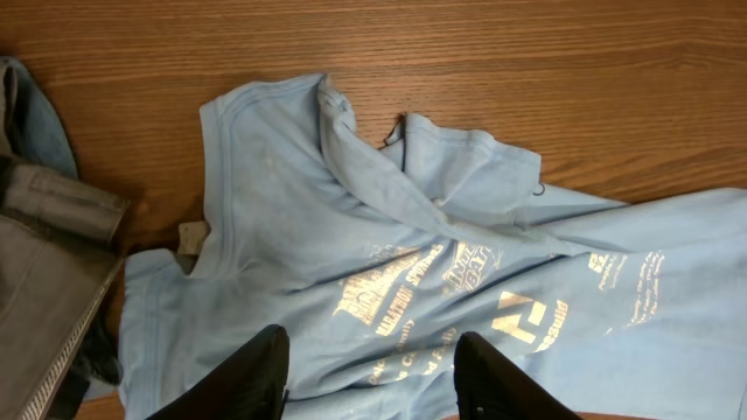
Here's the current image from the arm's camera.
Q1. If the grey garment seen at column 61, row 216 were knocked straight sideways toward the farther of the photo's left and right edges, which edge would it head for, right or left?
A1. Right.

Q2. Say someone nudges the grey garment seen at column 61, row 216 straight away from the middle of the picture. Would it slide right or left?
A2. Left.

